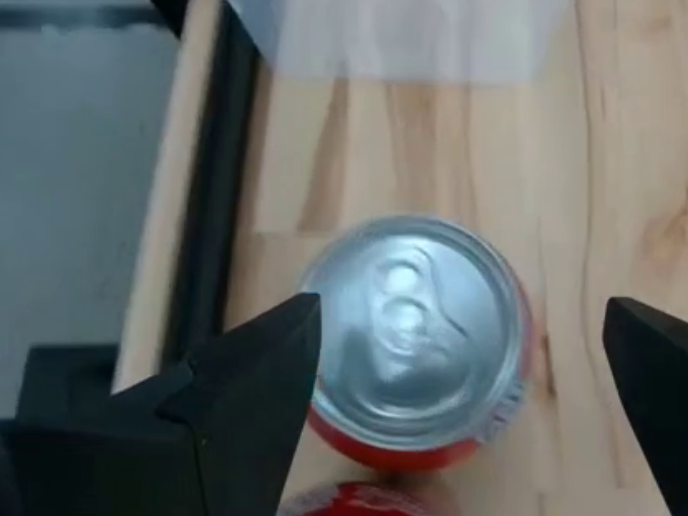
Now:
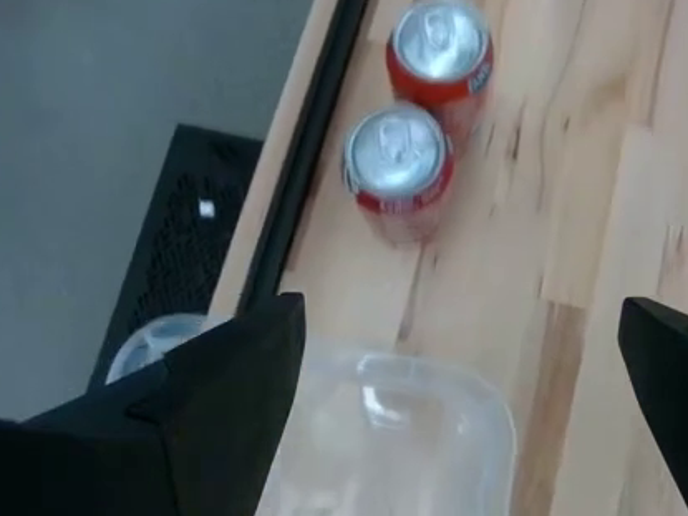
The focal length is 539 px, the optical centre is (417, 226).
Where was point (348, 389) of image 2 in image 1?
out of view
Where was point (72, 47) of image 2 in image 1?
out of view
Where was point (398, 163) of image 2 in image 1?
out of view
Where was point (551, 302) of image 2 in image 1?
out of view
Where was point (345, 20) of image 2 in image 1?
[207, 216]
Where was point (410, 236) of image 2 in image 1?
out of view
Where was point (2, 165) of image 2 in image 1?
out of view
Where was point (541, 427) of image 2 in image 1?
out of view
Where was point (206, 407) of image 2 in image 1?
on the gripper
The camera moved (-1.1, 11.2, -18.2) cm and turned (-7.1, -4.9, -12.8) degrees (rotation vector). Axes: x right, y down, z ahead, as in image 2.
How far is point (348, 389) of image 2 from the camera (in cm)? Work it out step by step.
Same point in image 1: out of view, so can't triangulate
Estimated depth ≈ 38.4 cm
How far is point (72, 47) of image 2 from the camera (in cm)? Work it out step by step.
Same point in image 1: out of view, so can't triangulate
Estimated depth ≈ 138.0 cm
